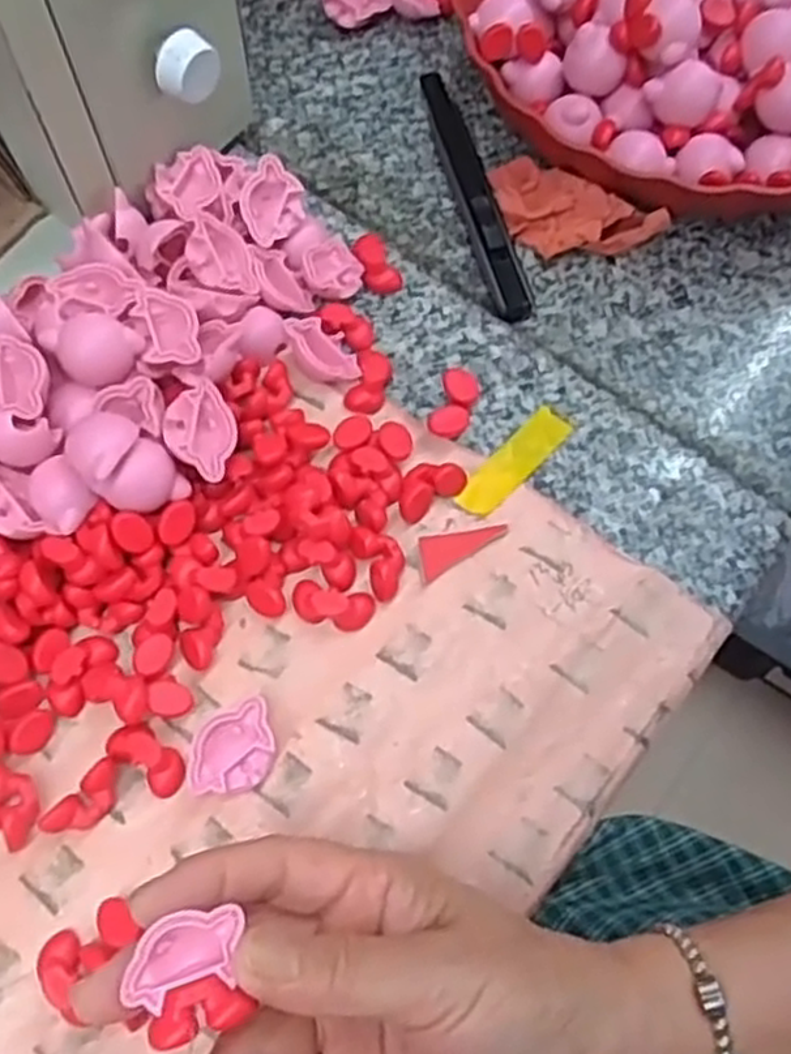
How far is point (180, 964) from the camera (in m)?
0.263
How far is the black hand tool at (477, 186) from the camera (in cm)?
44.9
